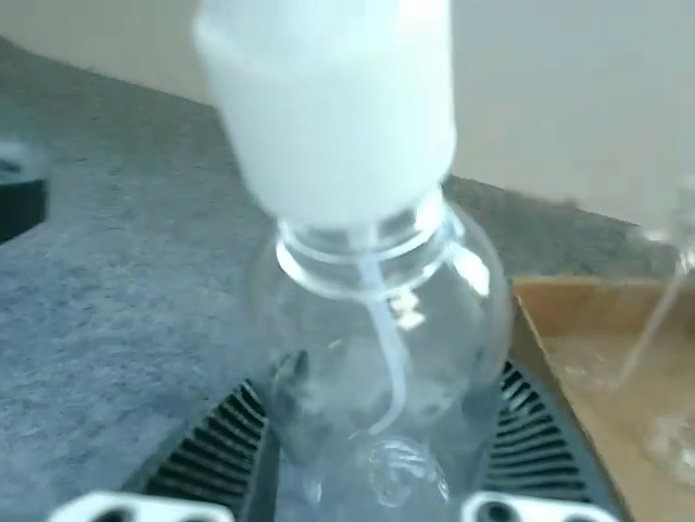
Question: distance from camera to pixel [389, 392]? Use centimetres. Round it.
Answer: 9 centimetres

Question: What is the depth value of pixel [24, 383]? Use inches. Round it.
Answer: 9 inches

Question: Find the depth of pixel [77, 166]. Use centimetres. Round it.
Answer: 37 centimetres

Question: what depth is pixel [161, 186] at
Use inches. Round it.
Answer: 14 inches

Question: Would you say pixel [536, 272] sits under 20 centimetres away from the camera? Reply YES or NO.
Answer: NO

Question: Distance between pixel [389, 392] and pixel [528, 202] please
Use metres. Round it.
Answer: 0.36 metres

